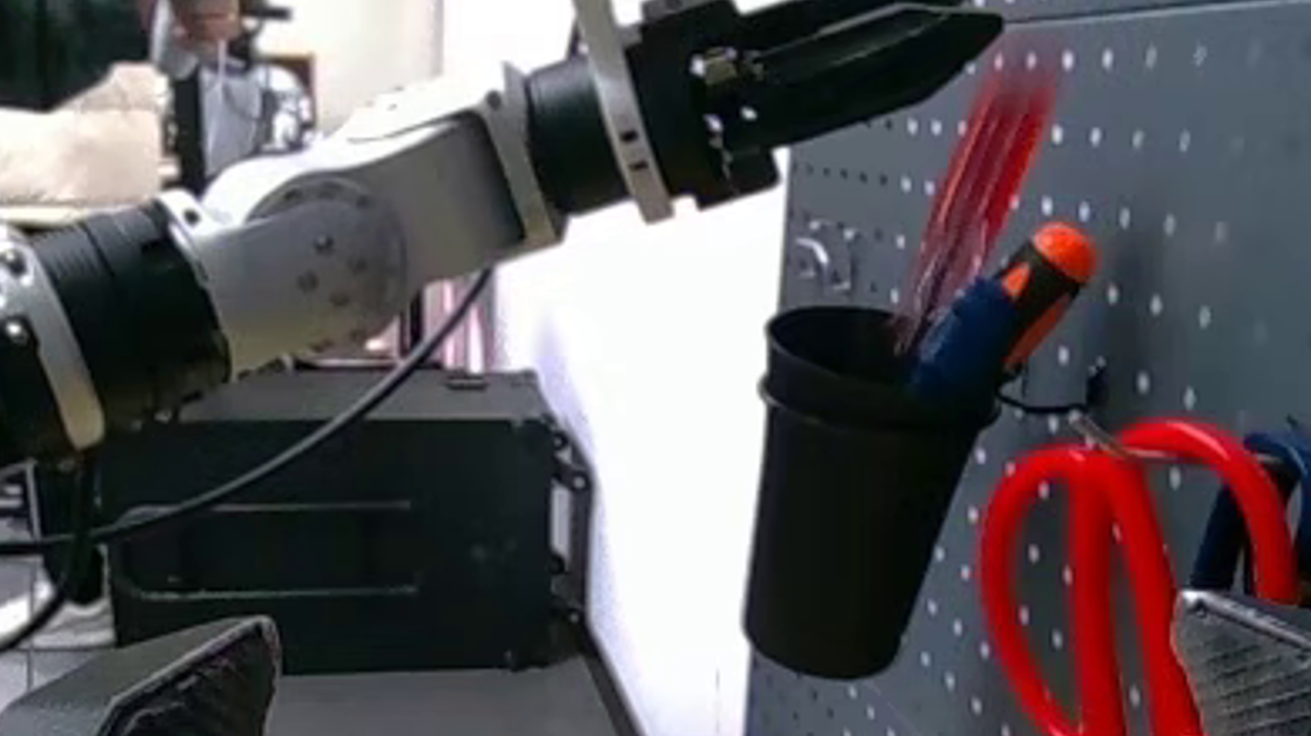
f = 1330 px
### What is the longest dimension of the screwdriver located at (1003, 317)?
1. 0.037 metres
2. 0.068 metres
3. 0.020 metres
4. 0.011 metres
2

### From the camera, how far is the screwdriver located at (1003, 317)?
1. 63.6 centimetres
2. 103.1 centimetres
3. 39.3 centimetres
3

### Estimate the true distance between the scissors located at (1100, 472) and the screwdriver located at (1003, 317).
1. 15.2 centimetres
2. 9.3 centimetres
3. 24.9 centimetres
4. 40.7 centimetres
2

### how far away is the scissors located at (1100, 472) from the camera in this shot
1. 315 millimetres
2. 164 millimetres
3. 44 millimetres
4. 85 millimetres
1

